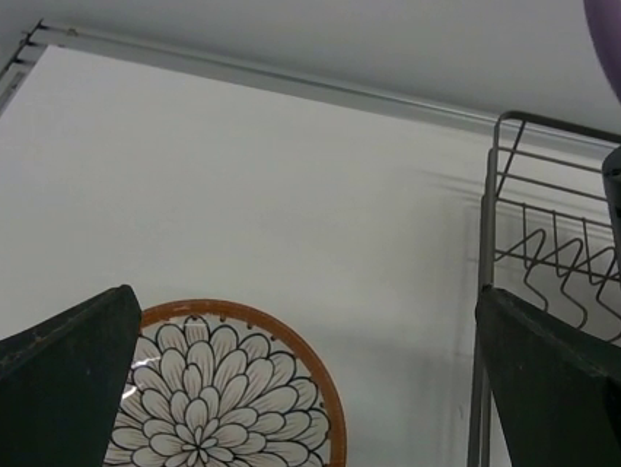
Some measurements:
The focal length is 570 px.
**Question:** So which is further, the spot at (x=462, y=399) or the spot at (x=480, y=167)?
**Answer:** the spot at (x=480, y=167)

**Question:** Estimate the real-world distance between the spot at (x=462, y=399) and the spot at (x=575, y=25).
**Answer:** ~15.7 inches

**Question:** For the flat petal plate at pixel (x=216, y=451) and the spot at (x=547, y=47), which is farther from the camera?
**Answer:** the spot at (x=547, y=47)

